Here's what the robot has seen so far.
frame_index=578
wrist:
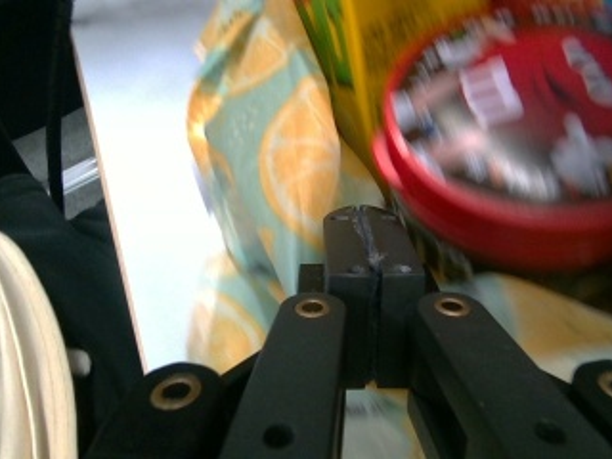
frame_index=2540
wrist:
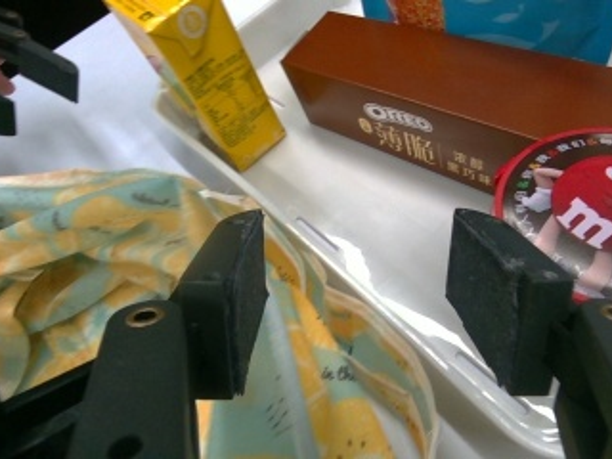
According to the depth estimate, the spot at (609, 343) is 5.9 centimetres from the camera.
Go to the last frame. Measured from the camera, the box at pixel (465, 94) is 18.3 centimetres away.
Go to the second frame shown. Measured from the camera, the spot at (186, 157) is 30.8 centimetres away.
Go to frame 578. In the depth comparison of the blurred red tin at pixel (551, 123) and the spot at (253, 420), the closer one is the spot at (253, 420).
